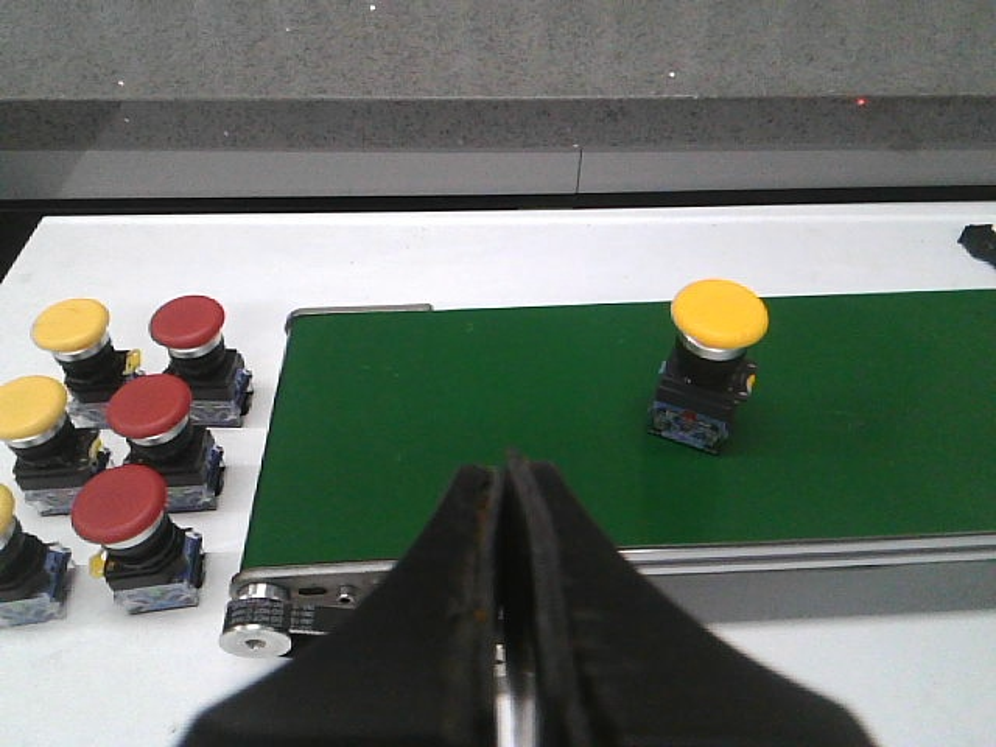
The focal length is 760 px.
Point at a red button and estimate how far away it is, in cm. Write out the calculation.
Location: (122, 501)
Endpoints: (73, 505), (165, 505)
Apparent size = 165 - 73 = 92 px
Physical size ≈ 3.8 cm
Depth = focal length × physical size / apparent size = 760 × 3.8 / 92 = 31.4 cm
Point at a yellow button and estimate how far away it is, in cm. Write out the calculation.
Location: (718, 312)
Endpoints: (673, 314), (766, 314)
Apparent size = 766 - 673 = 93 px
Physical size ≈ 3.7 cm
Depth = focal length × physical size / apparent size = 760 × 3.7 / 93 = 30.2 cm
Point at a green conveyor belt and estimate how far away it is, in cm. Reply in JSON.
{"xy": [866, 431], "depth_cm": 35.8}
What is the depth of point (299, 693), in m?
0.061
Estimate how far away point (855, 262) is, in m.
0.551
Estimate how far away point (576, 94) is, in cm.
53.2
